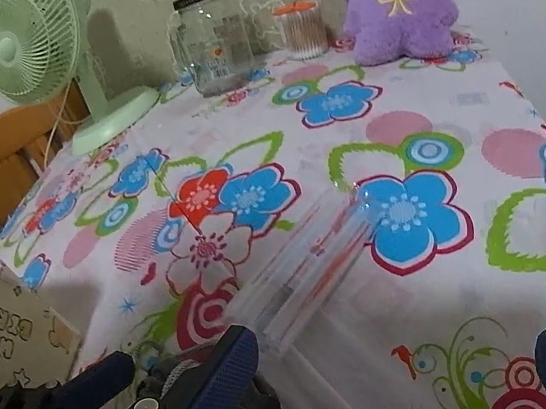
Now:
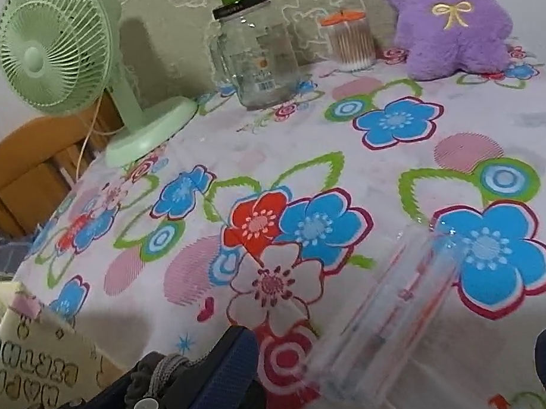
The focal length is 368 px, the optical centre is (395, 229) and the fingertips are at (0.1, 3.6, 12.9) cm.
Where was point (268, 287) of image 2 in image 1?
[202, 251]
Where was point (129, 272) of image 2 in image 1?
[86, 247]
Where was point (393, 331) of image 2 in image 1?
[300, 282]
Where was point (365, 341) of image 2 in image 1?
[274, 290]
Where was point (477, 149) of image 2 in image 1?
[408, 125]
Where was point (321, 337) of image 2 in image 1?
[240, 289]
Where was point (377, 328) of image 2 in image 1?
[286, 279]
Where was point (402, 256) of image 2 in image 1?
[316, 216]
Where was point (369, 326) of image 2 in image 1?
[279, 277]
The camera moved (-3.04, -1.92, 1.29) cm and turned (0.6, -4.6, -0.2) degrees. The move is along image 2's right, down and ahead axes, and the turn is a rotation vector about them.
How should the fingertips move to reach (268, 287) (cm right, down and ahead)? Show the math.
Match in image 1: (202, 251)
Lens distortion: significant, but it mostly cancels in the depth
Corrected for the turn = (202, 251) rotated by (-0.6, 4.6, 0.2) degrees = (238, 253)
Parallax in y = 253 - 287 = -34 px
Pixels from centre = 253 - 229 = 24 px
Depth = (focal length * move down - pixels from centre * move ahead) / parallax = (368 * (-1.92) - 24 * 1.29) / (-34) = (-706.56 - 30.96) / (-34) = -737.52 / (-34) = 21.7 cm
Right of the camera ≈ -7.9 cm
Down from the camera ≈ 3.6 cm
From the fingertips = (right, down, depth) - fingertips = (-7.9, 3.6, 21.7) - (0.1, 3.6, 12.9) = (-8.0, 0.0, 8.8) cm
Would the fingertips close on that exact spot? no
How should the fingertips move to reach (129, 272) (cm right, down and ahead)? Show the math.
Match in image 1: (86, 247)
Lens distortion: too large to triangulate
Depth by eye ≈ 24.9 cm
Right of the camera ≈ -22.4 cm
Down from the camera ≈ 3.6 cm
From the fingertips = (right, down, depth) - fingertips = (-22.4, 3.6, 24.9) - (0.1, 3.6, 12.9) = (-22.5, 0.0, 12.0) cm
Would the fingertips close on that exact spot? no
